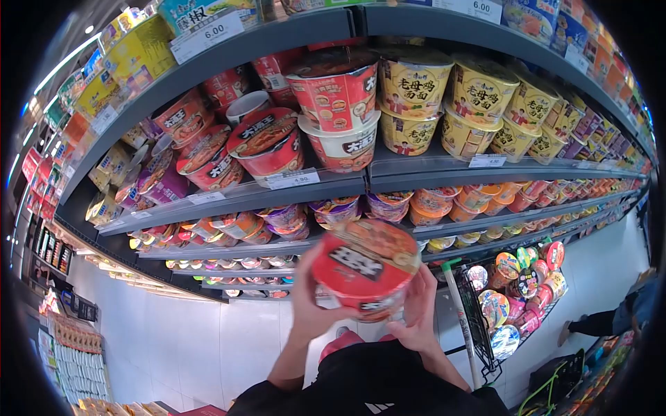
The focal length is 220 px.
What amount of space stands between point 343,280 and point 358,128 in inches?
8.86

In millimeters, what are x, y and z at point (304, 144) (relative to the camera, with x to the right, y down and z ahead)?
(-65, -147, 414)

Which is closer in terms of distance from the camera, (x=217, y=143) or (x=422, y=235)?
(x=217, y=143)

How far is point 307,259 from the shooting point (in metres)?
0.29

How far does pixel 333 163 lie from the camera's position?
1.271ft

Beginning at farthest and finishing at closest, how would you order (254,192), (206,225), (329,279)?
(206,225)
(254,192)
(329,279)

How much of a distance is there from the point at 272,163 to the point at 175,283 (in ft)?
4.28

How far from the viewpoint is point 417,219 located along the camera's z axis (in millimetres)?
616

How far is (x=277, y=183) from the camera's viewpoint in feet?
1.31

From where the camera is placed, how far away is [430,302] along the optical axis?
299 mm

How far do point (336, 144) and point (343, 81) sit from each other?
0.12 m

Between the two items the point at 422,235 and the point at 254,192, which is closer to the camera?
the point at 254,192

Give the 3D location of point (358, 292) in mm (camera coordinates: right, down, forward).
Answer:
(26, 87, 241)

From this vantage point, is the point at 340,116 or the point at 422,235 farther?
the point at 422,235

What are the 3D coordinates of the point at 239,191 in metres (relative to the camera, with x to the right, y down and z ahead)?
(-0.208, -0.057, 0.426)

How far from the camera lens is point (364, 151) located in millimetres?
370

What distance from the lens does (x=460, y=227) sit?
658mm

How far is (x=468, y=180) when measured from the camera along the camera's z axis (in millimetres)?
443

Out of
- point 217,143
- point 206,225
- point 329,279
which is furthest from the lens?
point 206,225

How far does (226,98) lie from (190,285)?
129.0cm

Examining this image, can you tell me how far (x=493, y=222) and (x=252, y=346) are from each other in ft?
6.11

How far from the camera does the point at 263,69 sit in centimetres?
38.6

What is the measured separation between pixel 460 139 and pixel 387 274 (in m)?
0.30
